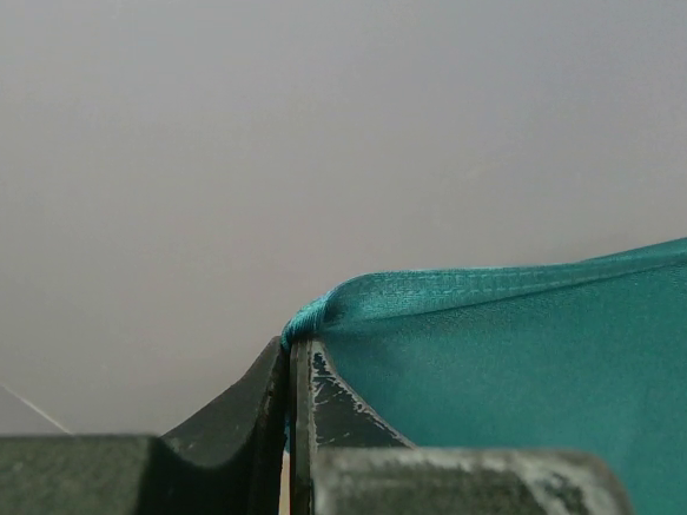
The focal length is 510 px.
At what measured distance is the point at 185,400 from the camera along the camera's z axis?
556 millimetres

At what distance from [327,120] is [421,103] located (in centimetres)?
6.7

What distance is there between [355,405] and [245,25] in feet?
0.917

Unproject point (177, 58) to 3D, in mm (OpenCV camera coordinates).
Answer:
(-105, -126, 315)

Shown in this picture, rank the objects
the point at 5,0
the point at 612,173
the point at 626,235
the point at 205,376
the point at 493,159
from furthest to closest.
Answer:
the point at 205,376
the point at 626,235
the point at 612,173
the point at 493,159
the point at 5,0

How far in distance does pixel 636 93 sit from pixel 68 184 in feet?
1.379

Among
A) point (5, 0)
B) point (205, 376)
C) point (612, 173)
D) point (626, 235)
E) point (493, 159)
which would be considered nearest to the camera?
point (5, 0)

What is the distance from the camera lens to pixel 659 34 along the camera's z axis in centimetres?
34.8

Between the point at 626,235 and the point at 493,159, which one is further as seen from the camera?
the point at 626,235

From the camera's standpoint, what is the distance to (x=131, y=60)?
1.022ft

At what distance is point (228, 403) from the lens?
9.4 centimetres

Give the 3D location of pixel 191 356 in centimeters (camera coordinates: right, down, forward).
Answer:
(-15.4, 10.0, 50.5)

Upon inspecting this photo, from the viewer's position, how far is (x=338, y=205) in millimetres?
404

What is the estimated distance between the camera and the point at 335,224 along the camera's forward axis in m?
0.416

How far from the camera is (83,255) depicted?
40.1 centimetres

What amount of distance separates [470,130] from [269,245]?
18.2 cm

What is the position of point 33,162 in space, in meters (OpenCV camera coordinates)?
(-0.218, -0.067, 0.345)

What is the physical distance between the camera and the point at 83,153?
34.7cm

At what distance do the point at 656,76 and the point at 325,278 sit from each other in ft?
0.975

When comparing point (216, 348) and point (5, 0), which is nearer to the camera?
point (5, 0)

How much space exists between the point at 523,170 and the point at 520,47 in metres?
0.100

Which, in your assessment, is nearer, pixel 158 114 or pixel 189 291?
pixel 158 114

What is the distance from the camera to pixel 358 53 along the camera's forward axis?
327mm
